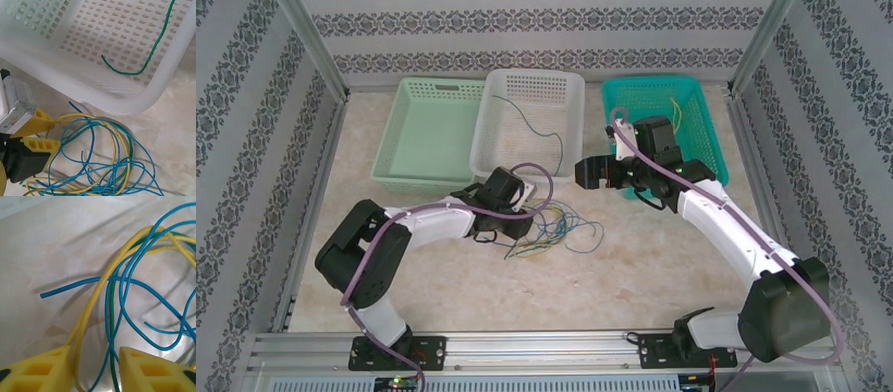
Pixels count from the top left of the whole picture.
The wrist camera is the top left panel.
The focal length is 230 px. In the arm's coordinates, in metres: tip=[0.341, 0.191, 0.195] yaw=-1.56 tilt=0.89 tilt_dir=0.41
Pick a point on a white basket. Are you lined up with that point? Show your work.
White basket: at (135, 13)
Going straight down, the gripper lands at: (182, 168)
Error right in the image ≈ -0.039 m
Error up in the image ≈ 0.205 m
Image right, in the arm's axes = (cos(yaw), sin(yaw)) = (cos(-1.56), sin(-1.56)) = (0.011, -1.000)
Image up, in the arm's axes = (-sin(yaw), cos(yaw)) = (1.000, 0.011)
Move = error right × image right + error up × image up = -0.039 × (0.011, -1.000) + 0.205 × (1.000, 0.011) = (0.205, 0.041) m
New position = tip + move = (0.341, 0.191) + (0.205, 0.041) = (0.546, 0.232) m
Distance to move = √(0.205² + 0.041²) = 0.209 m
Lined up (within 0.02 m)? 0.209 ≥ 0.02, so no
